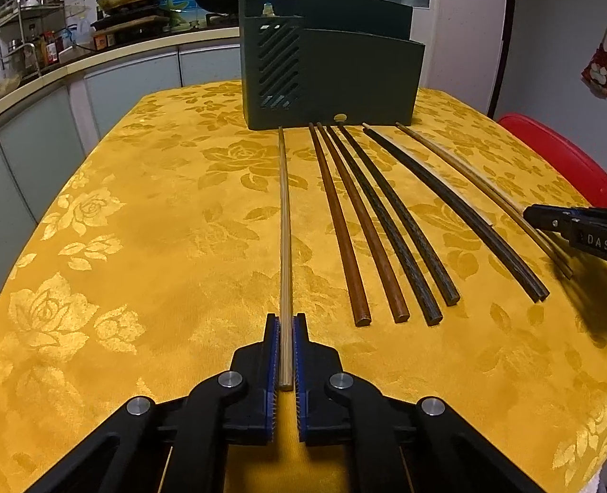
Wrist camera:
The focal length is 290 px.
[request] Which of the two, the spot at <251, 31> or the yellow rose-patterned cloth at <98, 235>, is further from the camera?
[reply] Farther: the spot at <251, 31>
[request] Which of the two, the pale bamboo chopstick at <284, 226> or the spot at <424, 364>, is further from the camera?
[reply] Farther: the pale bamboo chopstick at <284, 226>
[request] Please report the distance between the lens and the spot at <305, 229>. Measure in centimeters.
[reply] It's roughly 18.2 cm from the lens.
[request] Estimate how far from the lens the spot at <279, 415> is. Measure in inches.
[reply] Roughly 4.0 in.
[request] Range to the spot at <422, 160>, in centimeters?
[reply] The depth is 26.8 cm.
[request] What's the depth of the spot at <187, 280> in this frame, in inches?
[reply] Roughly 5.8 in.
